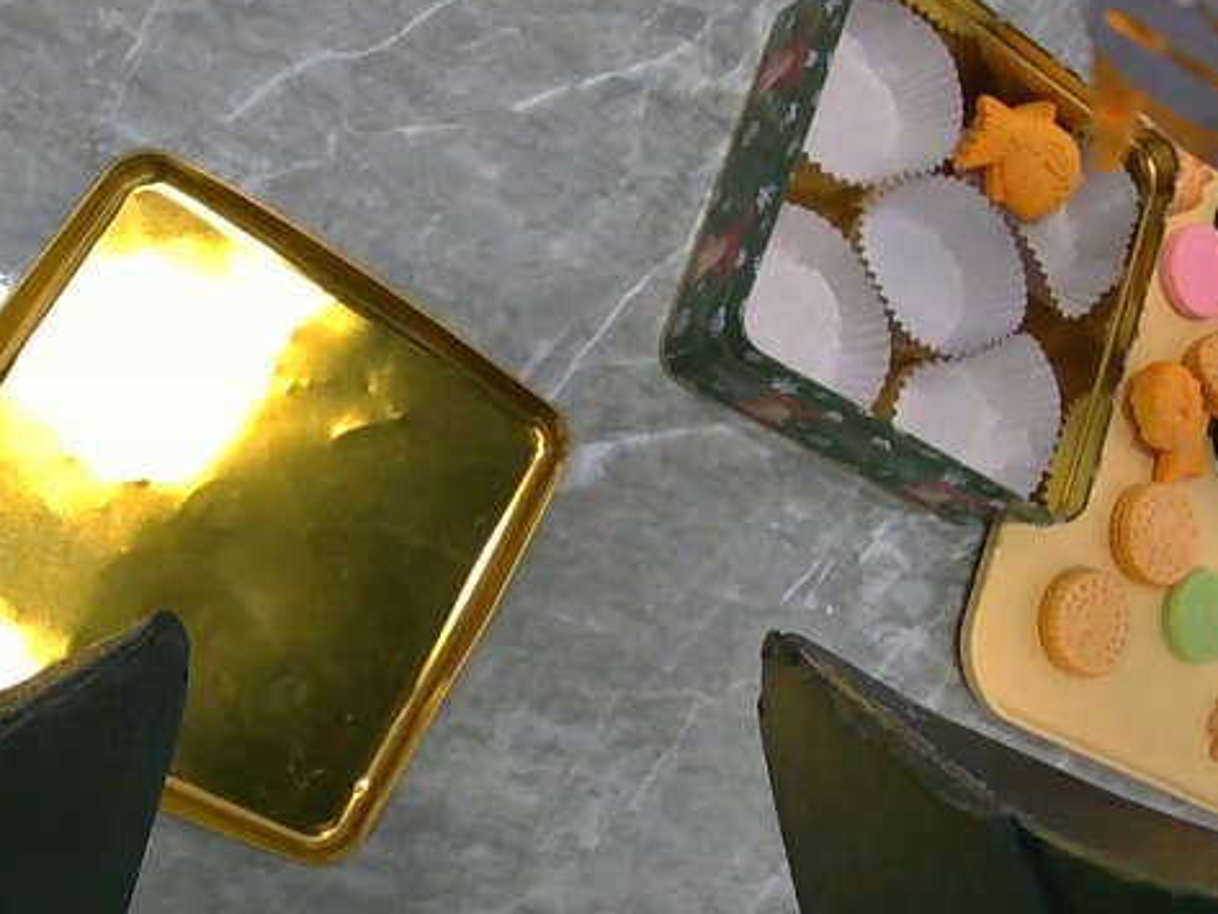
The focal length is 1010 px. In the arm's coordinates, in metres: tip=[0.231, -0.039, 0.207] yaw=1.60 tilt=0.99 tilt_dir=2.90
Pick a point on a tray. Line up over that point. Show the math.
Tray: at (199, 420)
Going straight down, the gripper lands at: (269, 611)
Error right in the image ~ -0.023 m
Error up in the image ~ 0.062 m
Image right, in the arm's axes = (cos(yaw), sin(yaw)) = (cos(1.60), sin(1.60)) = (-0.029, 1.000)
Image up, in the arm's axes = (-sin(yaw), cos(yaw)) = (-1.000, -0.029)
Move = error right * image right + error up * image up = -0.023 * (-0.029, 1.000) + 0.062 * (-1.000, -0.029) = (-0.061, -0.025) m
New position = tip + move = (0.231, -0.039) + (-0.061, -0.025) = (0.170, -0.064) m
Distance to move = sqrt((-0.061)**2 + (-0.025)**2) = 0.066 m
Lined up before the move (within 0.02 m)? 0.066 >= 0.02, so no
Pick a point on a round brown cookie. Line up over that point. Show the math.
Round brown cookie: at (1087, 606)
Going straight down, the gripper lands at: (269, 611)
Error right in the image ~ 0.350 m
Error up in the image ~ 0.002 m
Image right, in the arm's axes = (cos(yaw), sin(yaw)) = (cos(1.60), sin(1.60)) = (-0.029, 1.000)
Image up, in the arm's axes = (-sin(yaw), cos(yaw)) = (-1.000, -0.029)
Move = error right * image right + error up * image up = 0.350 * (-0.029, 1.000) + 0.002 * (-1.000, -0.029) = (-0.012, 0.350) m
New position = tip + move = (0.231, -0.039) + (-0.012, 0.350) = (0.219, 0.311) m
Distance to move = sqrt((-0.012)**2 + 0.350**2) = 0.350 m
Lined up before the move (within 0.02 m)? 0.350 >= 0.02, so no
